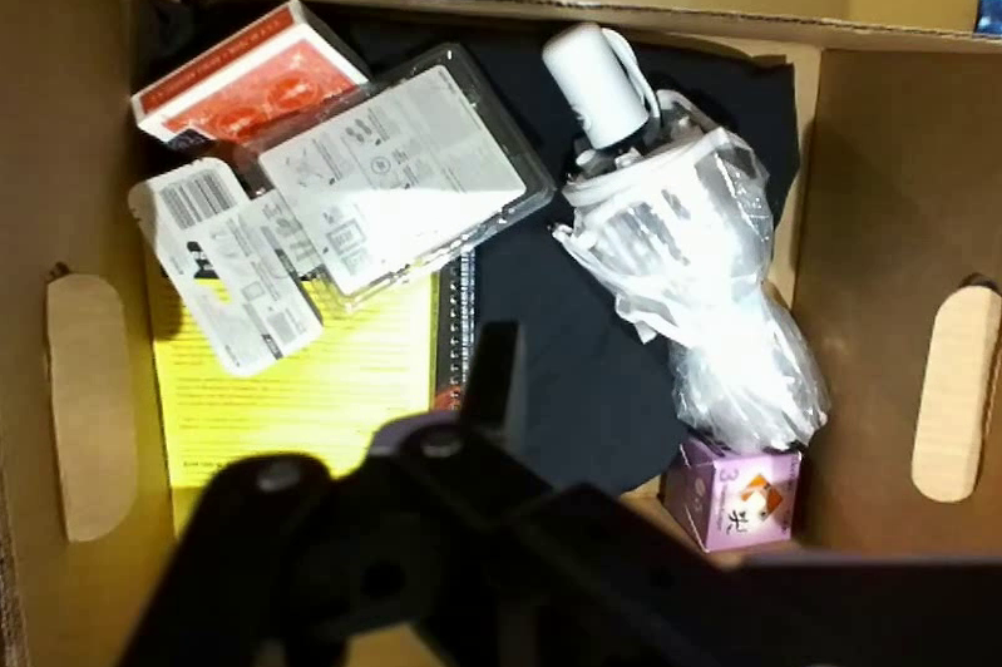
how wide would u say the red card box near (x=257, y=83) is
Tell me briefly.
I'd say 49mm.
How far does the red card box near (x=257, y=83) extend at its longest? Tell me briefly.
I make the red card box near (x=257, y=83) about 99mm.
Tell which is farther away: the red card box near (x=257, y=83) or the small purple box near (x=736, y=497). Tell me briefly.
The farther one is the small purple box.
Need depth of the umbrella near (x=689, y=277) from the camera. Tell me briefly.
502mm, roughly.
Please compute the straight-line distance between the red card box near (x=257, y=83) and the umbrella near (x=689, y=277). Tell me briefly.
It's about 240mm.
